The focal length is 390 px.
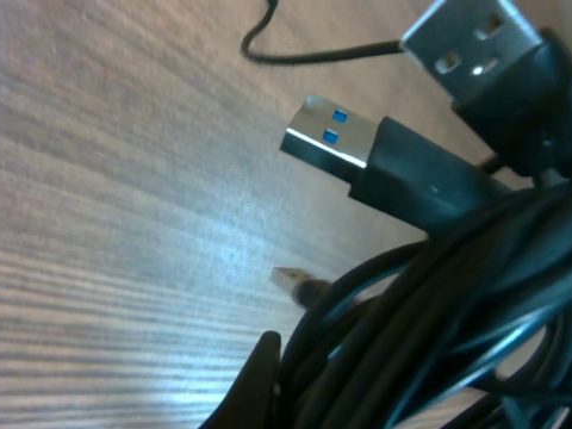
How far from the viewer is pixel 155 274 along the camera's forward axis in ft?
0.728

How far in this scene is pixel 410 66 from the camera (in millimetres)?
345

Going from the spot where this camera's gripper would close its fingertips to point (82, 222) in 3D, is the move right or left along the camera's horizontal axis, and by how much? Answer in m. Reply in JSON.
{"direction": "left", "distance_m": 0.101}

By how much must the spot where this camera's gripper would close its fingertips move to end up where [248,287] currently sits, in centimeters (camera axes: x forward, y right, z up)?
(17.5, -2.7, -1.7)

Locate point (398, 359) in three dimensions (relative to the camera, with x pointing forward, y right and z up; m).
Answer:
(0.067, 0.020, -0.025)

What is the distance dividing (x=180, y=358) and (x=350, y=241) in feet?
0.550

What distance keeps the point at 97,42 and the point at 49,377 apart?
165 millimetres

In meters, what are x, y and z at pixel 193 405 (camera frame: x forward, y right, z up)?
(0.257, -0.061, -0.127)

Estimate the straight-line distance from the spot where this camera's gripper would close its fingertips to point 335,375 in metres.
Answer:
0.028

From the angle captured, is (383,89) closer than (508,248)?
No

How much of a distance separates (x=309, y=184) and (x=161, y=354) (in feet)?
0.499

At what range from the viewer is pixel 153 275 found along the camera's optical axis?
0.725 feet

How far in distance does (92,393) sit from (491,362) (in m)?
0.213

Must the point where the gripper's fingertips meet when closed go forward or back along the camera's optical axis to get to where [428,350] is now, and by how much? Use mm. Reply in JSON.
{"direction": "back", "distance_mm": 28}

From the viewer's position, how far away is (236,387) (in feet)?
0.215

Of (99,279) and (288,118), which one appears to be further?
(288,118)

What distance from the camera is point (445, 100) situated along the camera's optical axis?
1.296 ft

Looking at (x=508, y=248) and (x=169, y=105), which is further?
(x=169, y=105)

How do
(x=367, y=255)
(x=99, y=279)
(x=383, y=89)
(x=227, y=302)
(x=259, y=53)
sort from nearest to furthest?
(x=99, y=279)
(x=259, y=53)
(x=227, y=302)
(x=383, y=89)
(x=367, y=255)

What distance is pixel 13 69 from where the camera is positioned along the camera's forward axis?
0.163 meters

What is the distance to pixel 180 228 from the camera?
0.227 m

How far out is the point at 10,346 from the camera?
18.1 centimetres

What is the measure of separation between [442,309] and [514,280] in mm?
14

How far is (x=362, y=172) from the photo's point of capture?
104mm

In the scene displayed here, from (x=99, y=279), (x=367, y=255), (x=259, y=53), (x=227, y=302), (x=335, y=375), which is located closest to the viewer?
(x=335, y=375)

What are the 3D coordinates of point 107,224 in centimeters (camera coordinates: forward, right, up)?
(20.0, -9.1, -0.5)
